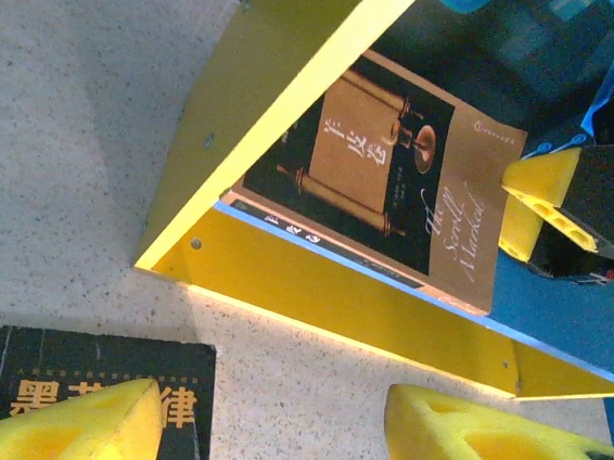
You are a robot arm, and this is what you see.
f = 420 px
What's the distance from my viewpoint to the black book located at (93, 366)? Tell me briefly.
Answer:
It's about 0.284 meters away.
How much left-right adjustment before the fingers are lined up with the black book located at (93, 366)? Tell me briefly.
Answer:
Looks like 0.121 meters to the left.
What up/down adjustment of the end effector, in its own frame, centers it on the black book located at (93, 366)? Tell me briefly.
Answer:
Go 0.126 meters down.
